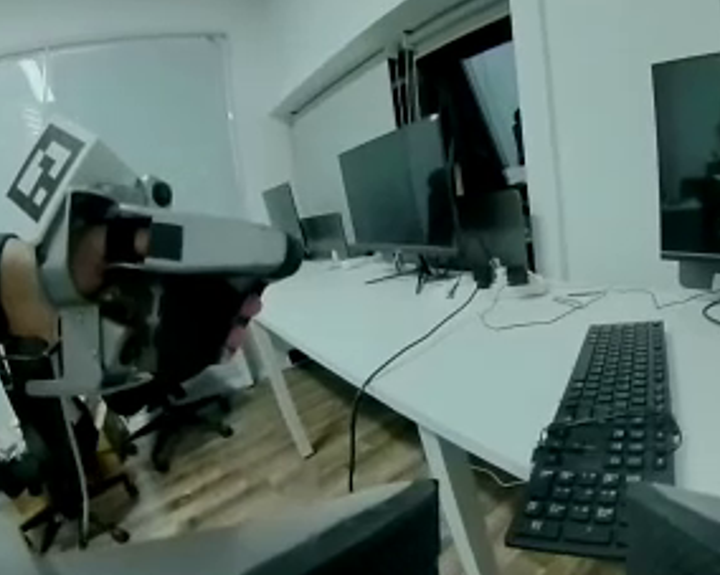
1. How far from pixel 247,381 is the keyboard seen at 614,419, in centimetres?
about 275.8 centimetres
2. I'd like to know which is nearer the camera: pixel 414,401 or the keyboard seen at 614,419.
the keyboard seen at 614,419
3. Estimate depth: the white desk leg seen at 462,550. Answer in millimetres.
about 637 millimetres
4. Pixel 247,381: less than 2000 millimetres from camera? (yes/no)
no
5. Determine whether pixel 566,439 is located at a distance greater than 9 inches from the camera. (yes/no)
yes
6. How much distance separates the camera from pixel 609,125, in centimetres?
about 75.8 centimetres
